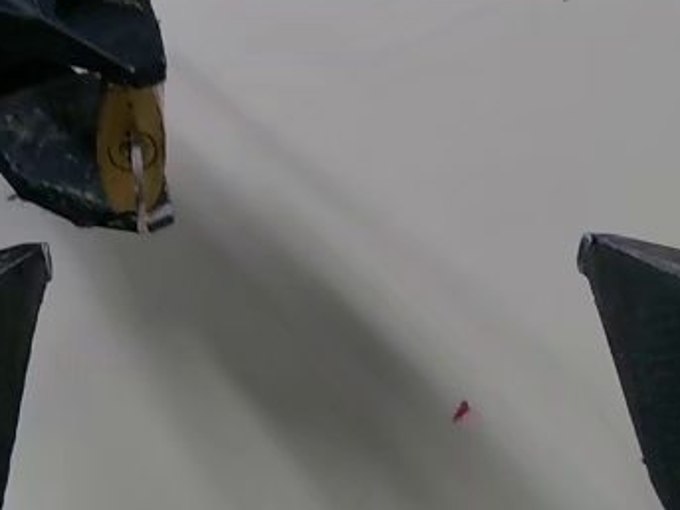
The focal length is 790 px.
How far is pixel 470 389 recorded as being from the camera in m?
0.208

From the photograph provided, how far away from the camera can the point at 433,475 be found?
0.638 feet

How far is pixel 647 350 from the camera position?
0.092 meters

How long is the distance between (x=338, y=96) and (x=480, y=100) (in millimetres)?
56

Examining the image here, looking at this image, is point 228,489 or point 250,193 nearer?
point 228,489

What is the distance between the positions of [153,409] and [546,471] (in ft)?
0.353

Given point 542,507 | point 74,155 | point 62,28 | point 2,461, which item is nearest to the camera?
point 2,461

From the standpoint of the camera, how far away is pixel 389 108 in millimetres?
292

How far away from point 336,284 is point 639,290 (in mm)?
153

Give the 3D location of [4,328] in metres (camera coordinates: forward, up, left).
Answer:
(0.083, -0.008, 0.037)

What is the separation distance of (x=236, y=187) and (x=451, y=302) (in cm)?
9.7

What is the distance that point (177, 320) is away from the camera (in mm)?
248

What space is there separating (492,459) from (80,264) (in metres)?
0.161

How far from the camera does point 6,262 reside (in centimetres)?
8.7

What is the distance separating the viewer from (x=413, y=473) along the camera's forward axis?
0.644 ft

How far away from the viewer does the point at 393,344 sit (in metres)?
0.223

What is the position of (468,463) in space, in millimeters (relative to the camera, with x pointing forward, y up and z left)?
(195, -49, -30)

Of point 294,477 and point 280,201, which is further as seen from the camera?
point 280,201

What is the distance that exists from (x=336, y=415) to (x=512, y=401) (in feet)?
0.147

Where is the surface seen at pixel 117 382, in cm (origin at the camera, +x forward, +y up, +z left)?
(23.7, -3.9, 6.8)

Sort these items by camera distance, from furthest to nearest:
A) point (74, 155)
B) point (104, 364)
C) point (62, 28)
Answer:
point (104, 364) → point (74, 155) → point (62, 28)

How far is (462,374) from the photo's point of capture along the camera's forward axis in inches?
8.33

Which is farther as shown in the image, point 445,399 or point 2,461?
point 445,399
